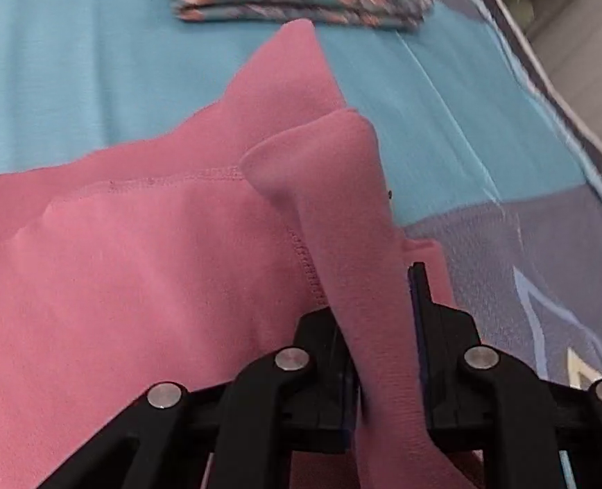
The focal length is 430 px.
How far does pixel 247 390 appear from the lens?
0.077m

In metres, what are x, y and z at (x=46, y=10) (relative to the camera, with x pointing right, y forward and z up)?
(-0.163, 0.197, 0.127)

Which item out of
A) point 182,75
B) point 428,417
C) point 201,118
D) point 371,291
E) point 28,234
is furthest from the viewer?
point 182,75

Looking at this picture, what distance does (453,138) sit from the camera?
28.0 centimetres

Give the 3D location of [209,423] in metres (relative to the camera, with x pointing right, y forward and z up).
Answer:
(-0.018, 0.076, -0.034)

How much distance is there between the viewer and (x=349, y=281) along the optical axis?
0.091 metres

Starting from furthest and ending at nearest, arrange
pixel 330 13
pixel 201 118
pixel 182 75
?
pixel 330 13
pixel 182 75
pixel 201 118

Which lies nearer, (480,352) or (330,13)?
(480,352)

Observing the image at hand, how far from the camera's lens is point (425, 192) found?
243 millimetres

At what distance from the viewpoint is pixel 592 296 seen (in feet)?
0.950

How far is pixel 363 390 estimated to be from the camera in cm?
8.6

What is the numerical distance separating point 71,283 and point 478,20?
53.7 centimetres

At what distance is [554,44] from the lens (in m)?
0.929

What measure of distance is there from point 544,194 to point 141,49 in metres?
0.330

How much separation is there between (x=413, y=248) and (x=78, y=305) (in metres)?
0.159

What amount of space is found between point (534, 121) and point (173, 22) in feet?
1.261

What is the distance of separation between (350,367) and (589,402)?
4.8cm

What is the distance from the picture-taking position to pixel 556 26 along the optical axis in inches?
35.38

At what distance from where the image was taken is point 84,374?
4.47 inches

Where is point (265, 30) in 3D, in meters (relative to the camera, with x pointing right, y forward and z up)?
(-0.027, 0.251, 0.135)

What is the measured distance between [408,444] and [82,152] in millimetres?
179

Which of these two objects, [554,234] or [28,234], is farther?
[554,234]
